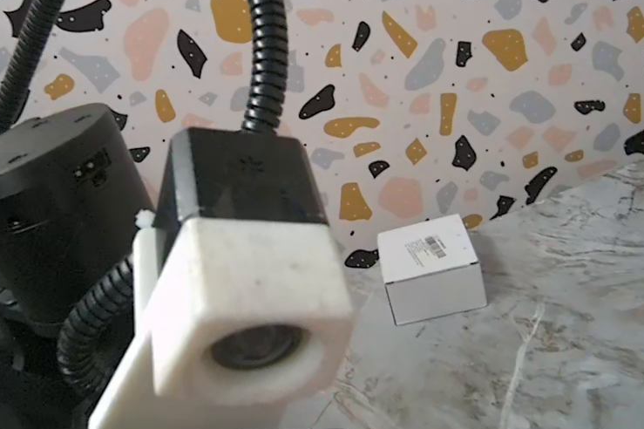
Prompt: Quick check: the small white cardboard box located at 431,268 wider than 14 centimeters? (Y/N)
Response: N.

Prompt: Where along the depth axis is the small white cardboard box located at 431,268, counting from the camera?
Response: 22.2 inches.

